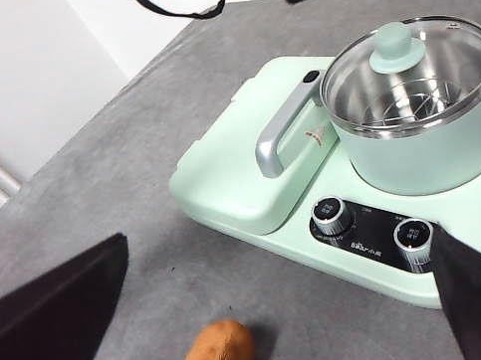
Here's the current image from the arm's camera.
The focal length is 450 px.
### Which way would you flick the orange-brown potato located at column 221, row 353, left or right from the camera's view, to widen its gap to the lid located at column 411, row 76?
left

### On the horizontal interval spanning the centers of the orange-brown potato located at column 221, row 353 and the lid located at column 411, row 76, which end, right or left, is the lid located at column 411, row 76 at?
right

